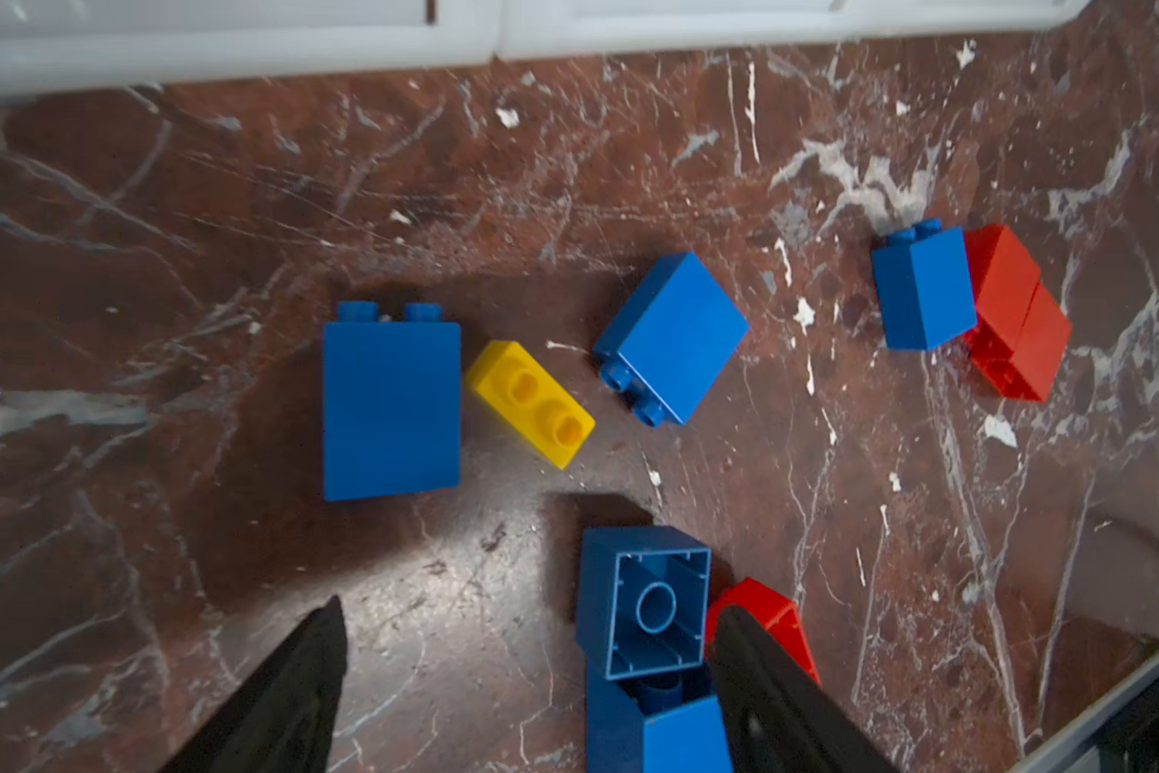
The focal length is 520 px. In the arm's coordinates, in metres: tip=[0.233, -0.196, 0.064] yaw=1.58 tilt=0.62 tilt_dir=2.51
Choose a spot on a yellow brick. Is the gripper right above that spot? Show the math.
Yellow brick: pixel (529, 403)
Where the gripper would land: (452, 536)
Error right in the image ~ 0.012 m
Error up in the image ~ 0.037 m
Image right, in the arm's axes = (cos(yaw), sin(yaw)) = (cos(1.58), sin(1.58)) = (-0.009, 1.000)
Image up, in the arm's axes = (-sin(yaw), cos(yaw)) = (-1.000, -0.009)
Move = error right * image right + error up * image up = 0.012 * (-0.009, 1.000) + 0.037 * (-1.000, -0.009) = (-0.037, 0.012) m
Goal = tip + move = (0.233, -0.196) + (-0.037, 0.012) = (0.196, -0.184) m
Length of the move = sqrt((-0.037)**2 + 0.012**2) = 0.039 m
Lined up (within 0.02 m)? 0.039 >= 0.02, so no
